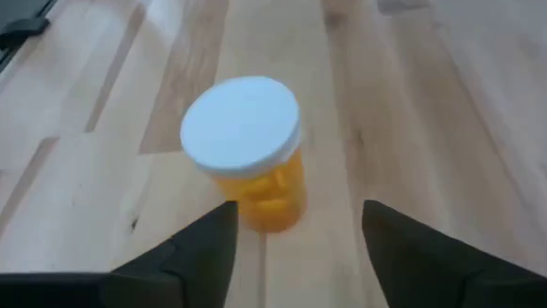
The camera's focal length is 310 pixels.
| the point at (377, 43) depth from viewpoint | 22.5 cm |
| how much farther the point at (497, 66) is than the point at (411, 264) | 11.6 cm |
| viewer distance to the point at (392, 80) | 20.1 cm |
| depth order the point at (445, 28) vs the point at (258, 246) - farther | the point at (445, 28) |
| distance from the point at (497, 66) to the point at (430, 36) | 4.9 cm |
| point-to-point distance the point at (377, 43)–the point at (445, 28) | 4.9 cm |
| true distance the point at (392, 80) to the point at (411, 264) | 15.2 cm |
